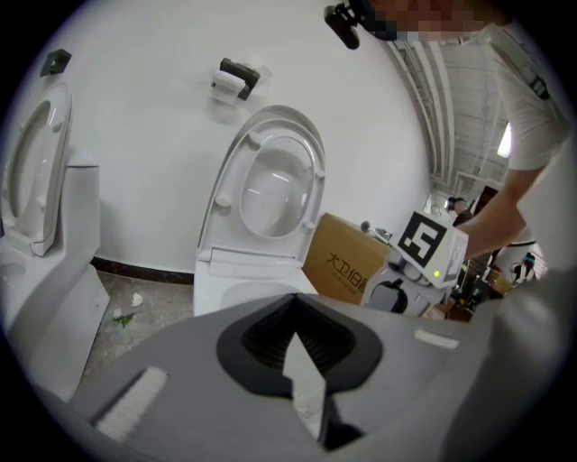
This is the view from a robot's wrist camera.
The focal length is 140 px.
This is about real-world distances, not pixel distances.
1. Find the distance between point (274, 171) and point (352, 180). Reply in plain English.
About 74.9 centimetres.
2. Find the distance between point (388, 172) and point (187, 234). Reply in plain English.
About 170.3 centimetres.
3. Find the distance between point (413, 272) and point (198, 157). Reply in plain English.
About 73.3 centimetres.
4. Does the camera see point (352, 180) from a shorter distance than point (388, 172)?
Yes
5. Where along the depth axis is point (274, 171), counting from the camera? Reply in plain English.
44.2 centimetres or so.
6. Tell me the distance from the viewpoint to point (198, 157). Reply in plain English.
The camera is 47.0 centimetres from point (198, 157).
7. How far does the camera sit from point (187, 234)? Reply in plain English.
57.5 centimetres from the camera.
